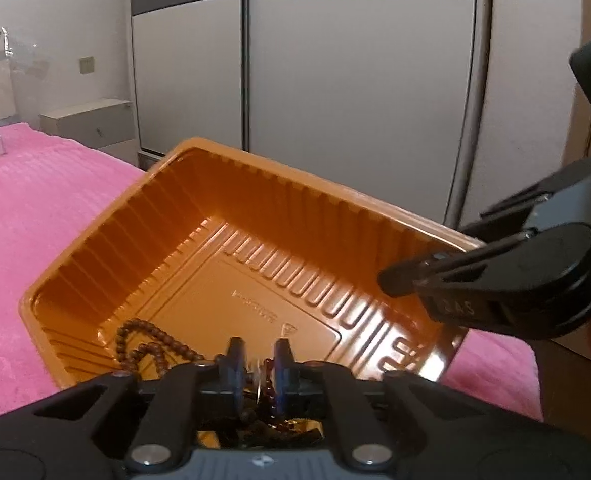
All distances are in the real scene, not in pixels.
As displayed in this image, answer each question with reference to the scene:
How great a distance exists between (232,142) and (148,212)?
4.339 ft

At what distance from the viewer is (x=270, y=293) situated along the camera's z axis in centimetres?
26.3

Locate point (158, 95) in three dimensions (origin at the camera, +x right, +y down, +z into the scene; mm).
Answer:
(-677, -740, 1720)

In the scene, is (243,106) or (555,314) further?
(243,106)

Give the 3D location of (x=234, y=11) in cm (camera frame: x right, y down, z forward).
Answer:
(-21.9, -88.8, 125.7)

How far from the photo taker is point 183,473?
52mm

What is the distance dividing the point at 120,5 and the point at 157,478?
2220 millimetres

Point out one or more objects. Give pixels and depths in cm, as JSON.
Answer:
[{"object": "orange plastic tray", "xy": [272, 218], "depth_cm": 27.4}]

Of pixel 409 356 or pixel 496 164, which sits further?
pixel 496 164

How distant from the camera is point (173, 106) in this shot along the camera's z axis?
66.39 inches

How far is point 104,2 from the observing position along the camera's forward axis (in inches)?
59.44

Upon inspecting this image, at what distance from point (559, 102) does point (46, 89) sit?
6.820ft

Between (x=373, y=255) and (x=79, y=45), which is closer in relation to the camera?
(x=373, y=255)

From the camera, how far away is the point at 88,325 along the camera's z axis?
26.9 cm

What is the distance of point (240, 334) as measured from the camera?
24.8cm

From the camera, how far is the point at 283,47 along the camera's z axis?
1.220 m

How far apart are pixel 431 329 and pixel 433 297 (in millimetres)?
72

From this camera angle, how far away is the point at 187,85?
157.0cm
